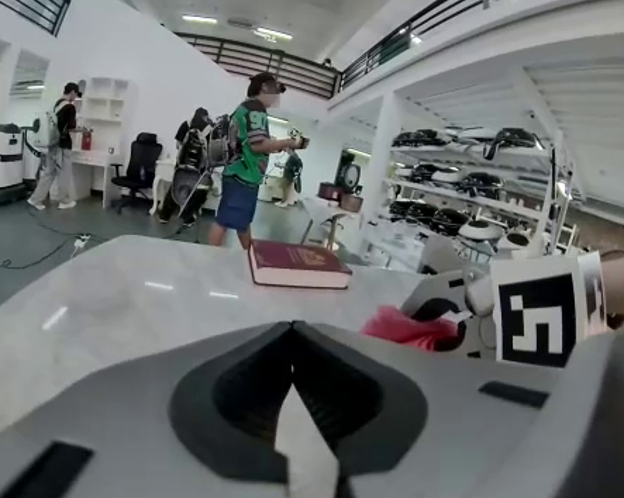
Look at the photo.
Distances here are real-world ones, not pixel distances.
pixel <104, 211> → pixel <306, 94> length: 4.43 metres
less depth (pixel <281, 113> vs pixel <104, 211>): pixel <104, 211>
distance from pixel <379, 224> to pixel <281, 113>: 3.59 metres
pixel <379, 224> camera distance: 2.63 metres
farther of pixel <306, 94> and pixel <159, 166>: pixel <306, 94>
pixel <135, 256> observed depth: 0.36 metres
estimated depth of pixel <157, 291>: 0.30 metres
